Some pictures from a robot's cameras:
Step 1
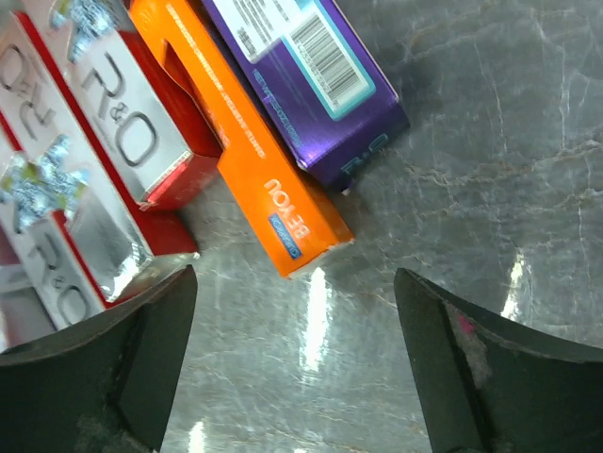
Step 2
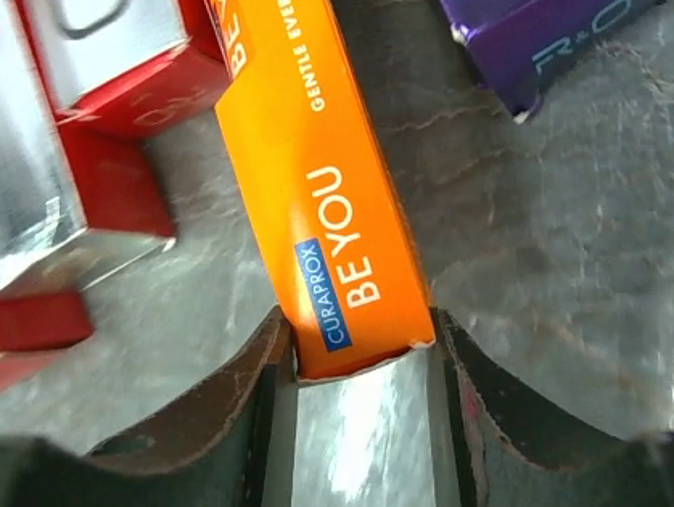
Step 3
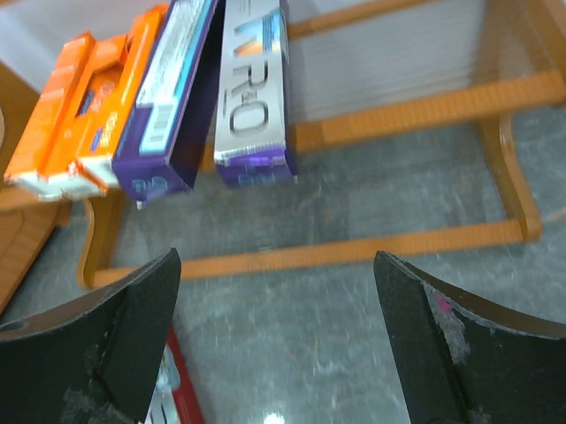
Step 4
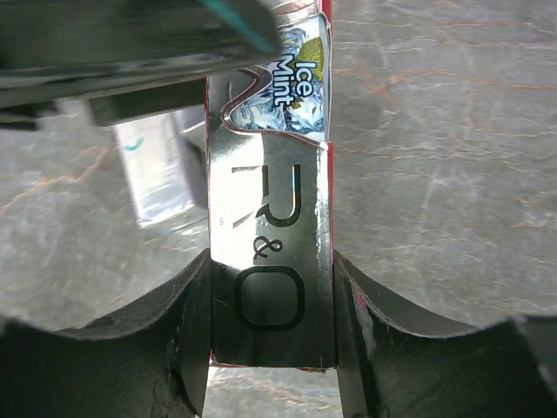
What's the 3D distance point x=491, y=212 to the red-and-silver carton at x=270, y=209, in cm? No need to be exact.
18 centimeters
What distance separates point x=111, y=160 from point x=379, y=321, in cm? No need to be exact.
29 centimeters
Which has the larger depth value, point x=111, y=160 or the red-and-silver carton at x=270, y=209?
point x=111, y=160
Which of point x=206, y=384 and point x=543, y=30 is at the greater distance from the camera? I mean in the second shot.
point x=543, y=30
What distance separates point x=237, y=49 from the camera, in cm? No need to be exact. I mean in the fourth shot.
9 centimeters
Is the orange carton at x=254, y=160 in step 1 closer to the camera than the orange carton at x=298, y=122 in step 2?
nope
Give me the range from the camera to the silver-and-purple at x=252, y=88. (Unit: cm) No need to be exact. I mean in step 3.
23 centimeters
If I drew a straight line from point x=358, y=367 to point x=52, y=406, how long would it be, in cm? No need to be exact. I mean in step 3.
29 centimeters
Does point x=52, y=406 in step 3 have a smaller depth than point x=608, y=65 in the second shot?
yep
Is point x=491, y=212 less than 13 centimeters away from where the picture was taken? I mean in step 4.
nope
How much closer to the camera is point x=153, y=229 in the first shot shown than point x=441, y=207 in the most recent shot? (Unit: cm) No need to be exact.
4 centimeters
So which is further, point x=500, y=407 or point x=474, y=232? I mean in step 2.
point x=474, y=232
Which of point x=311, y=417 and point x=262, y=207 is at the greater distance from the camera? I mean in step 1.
point x=311, y=417
